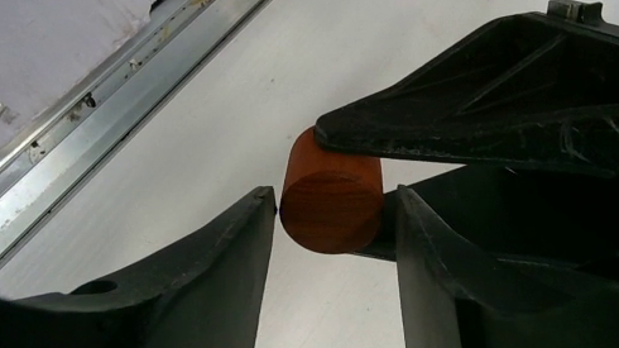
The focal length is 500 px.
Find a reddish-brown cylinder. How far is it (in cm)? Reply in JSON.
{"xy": [332, 205], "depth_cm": 13.5}
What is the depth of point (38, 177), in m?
0.24
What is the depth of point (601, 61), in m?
0.14
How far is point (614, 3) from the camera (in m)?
0.60
